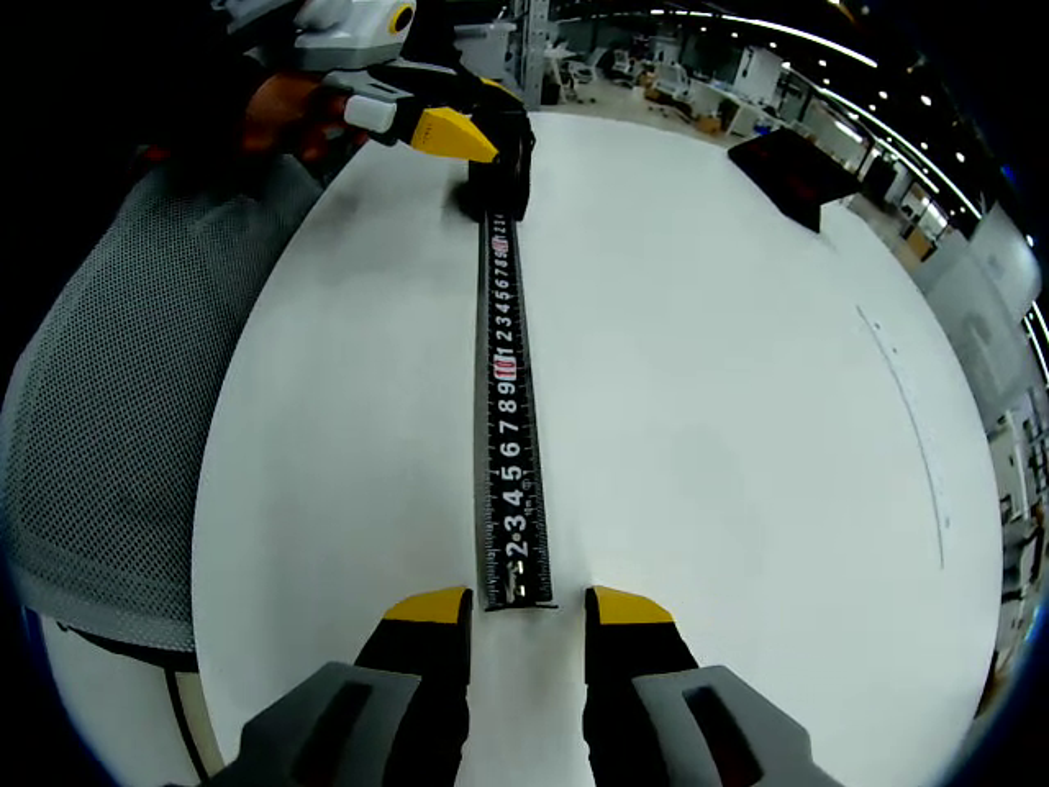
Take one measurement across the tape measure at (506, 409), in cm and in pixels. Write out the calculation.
Physical size ≈ 2.4 cm
Edge pixels: (478, 412), (534, 407)
Size in pixels = √((534 - 478)² + (412 - 407)²) = 56 px
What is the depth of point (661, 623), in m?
0.079
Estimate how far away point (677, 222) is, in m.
0.246
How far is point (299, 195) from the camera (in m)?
0.257
